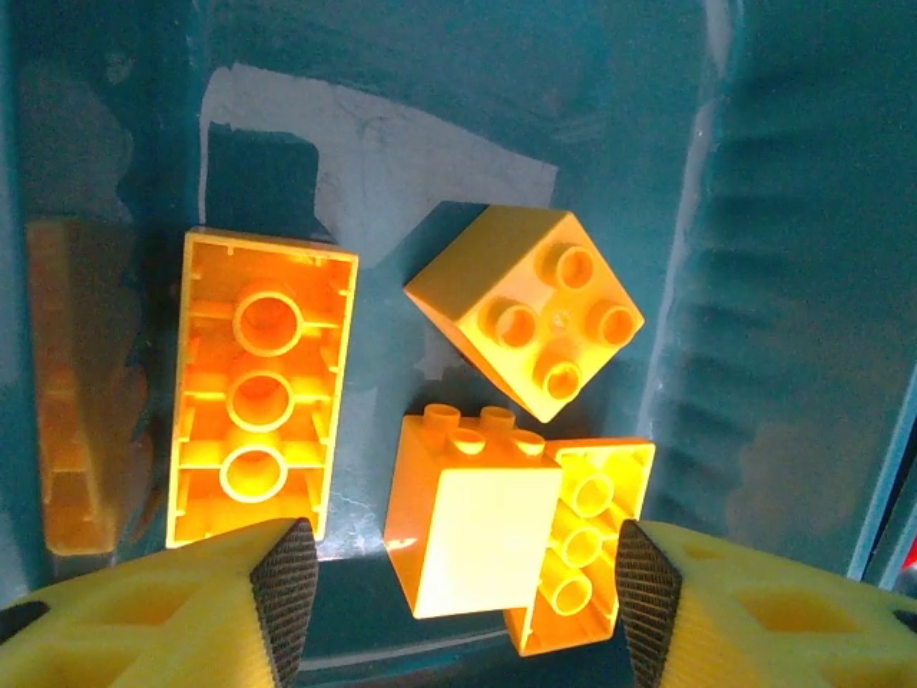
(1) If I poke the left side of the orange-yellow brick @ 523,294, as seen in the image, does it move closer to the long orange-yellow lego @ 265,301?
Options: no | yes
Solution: no
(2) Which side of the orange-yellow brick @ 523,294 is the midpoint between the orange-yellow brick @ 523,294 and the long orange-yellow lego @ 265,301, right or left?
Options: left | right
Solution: left
